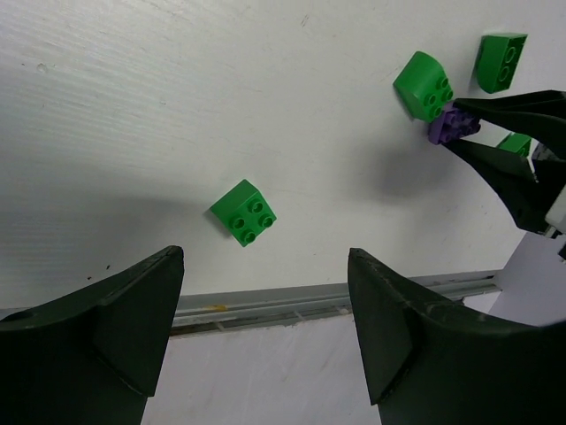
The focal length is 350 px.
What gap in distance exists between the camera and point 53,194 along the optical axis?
7.02 inches

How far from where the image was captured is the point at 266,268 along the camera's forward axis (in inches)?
11.65

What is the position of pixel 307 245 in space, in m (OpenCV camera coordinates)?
(0.028, 0.027, 0.312)

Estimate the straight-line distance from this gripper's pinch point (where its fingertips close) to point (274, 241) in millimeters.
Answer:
137

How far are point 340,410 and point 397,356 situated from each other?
0.544 meters

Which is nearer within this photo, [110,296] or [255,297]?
[110,296]

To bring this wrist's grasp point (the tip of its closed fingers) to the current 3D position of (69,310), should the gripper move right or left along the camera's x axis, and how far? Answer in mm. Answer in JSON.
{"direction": "left", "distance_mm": 42}

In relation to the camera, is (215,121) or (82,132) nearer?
(82,132)

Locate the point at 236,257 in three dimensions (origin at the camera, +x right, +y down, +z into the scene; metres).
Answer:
(-0.031, 0.032, 0.271)

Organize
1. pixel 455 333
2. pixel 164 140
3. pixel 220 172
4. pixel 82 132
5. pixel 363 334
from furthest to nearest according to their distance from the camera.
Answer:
pixel 220 172
pixel 164 140
pixel 82 132
pixel 363 334
pixel 455 333

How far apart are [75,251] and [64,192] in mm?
38

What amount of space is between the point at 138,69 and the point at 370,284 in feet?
0.496

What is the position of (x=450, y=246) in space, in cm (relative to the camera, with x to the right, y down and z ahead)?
(24.6, 4.3, 48.8)

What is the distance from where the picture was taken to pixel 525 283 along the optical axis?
70.3 cm

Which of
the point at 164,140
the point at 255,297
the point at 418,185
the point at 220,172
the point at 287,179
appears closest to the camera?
the point at 164,140

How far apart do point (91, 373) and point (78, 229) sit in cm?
13.8

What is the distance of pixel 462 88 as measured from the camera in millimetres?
330

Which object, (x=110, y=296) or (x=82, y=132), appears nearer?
(x=110, y=296)

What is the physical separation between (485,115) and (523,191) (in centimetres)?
7.0

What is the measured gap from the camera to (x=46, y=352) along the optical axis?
6.3cm

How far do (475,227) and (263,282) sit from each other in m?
0.365

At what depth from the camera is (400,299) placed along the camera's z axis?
8.8cm

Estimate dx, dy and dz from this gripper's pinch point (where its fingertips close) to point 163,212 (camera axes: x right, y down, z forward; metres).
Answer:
(-0.066, -0.019, 0.068)

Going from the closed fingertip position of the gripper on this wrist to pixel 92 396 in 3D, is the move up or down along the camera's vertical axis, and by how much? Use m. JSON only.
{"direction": "down", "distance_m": 0.024}

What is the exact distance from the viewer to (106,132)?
7.02 inches

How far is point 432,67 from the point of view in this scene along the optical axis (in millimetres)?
269

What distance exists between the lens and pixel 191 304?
0.895ft
